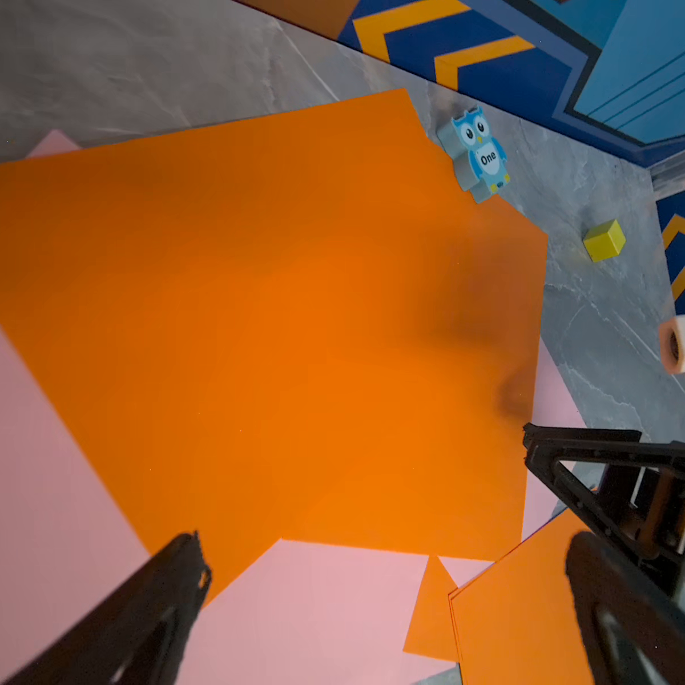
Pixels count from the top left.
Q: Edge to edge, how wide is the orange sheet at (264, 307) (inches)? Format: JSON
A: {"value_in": 8.9}
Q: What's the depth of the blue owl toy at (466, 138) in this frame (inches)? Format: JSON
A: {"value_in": 12.8}
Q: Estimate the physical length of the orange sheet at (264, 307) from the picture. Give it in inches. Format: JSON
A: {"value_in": 14.5}
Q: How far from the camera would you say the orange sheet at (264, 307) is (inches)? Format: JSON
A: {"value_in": 8.9}
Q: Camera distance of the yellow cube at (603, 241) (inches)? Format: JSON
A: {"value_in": 17.0}
